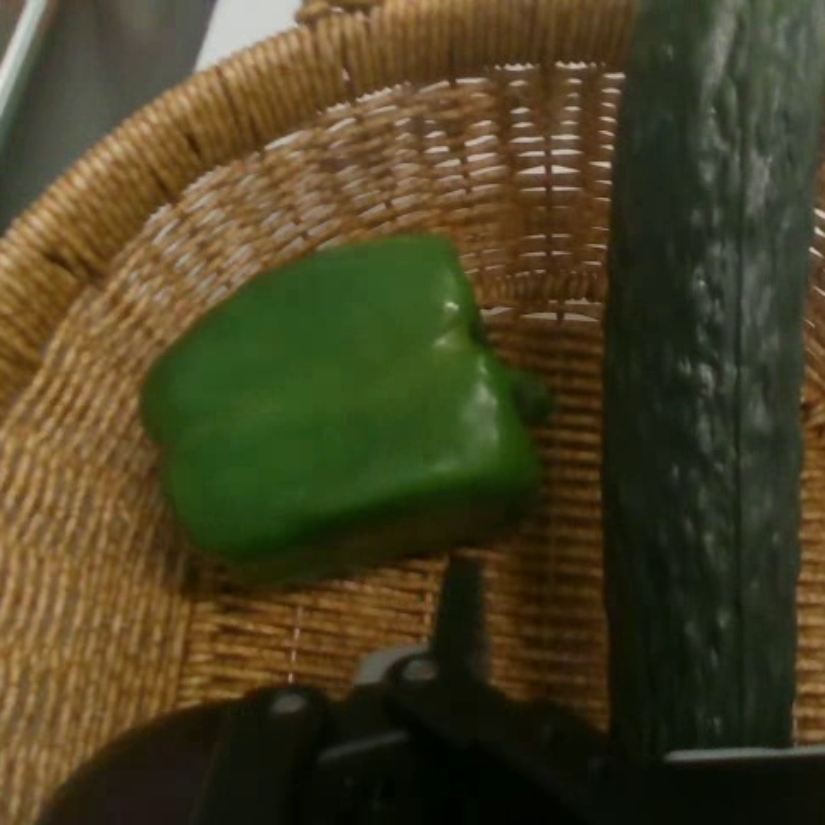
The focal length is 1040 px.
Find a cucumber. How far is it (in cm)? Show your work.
Position in the image: (714, 378)
Opposite edges: (606, 370), (803, 380)
Span in pixels = √((803 − 606)² + (380 − 370)²) = 197 px
Actual span ≈ 3.6 cm
Distance from the camera = focal length × actual span ÷ span in pixels = 1040 × 3.6 ÷ 197 = 19.0 cm
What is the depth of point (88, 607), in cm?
24.9
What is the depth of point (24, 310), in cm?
23.5
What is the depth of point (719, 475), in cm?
18.5
